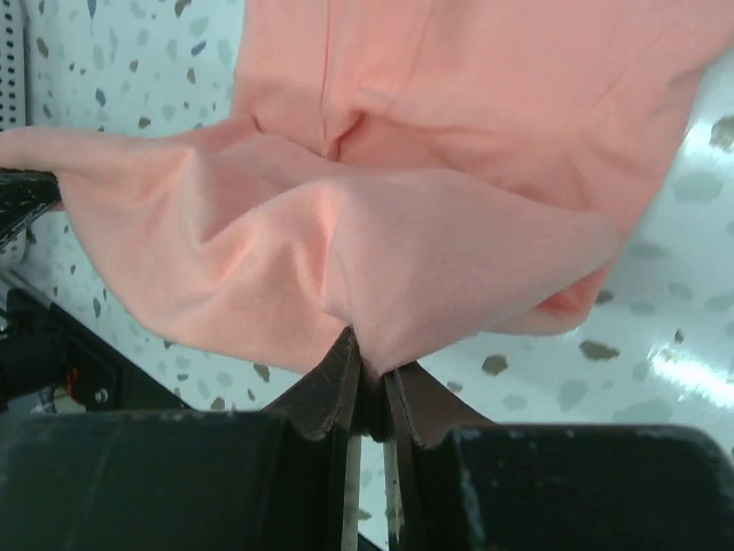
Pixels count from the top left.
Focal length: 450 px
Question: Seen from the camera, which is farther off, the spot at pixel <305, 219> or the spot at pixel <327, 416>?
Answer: spot at pixel <305, 219>

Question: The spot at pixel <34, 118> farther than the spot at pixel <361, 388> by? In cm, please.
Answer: 33.7

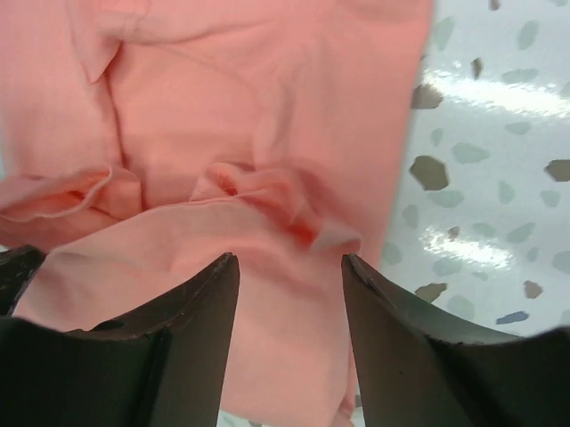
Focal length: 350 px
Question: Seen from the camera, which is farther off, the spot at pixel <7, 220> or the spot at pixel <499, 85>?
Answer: spot at pixel <7, 220>

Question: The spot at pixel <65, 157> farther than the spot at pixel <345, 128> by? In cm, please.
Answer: 5.4

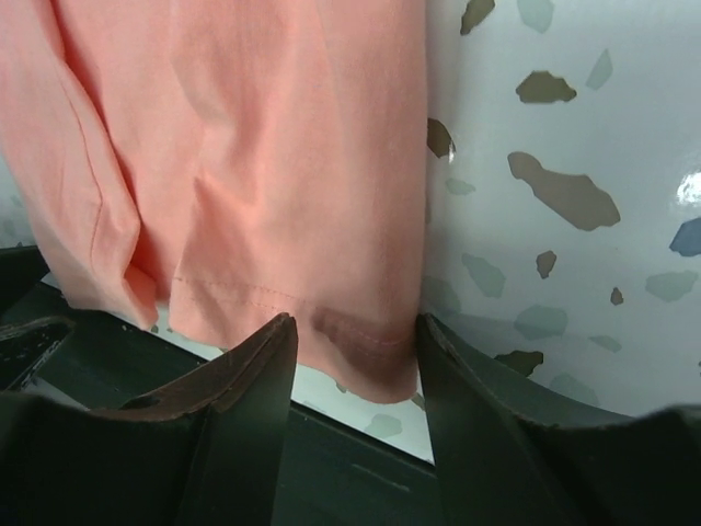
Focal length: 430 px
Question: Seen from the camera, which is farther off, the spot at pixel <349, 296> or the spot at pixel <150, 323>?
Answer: spot at pixel <150, 323>

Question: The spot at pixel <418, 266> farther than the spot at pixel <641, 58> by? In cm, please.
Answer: 4.2

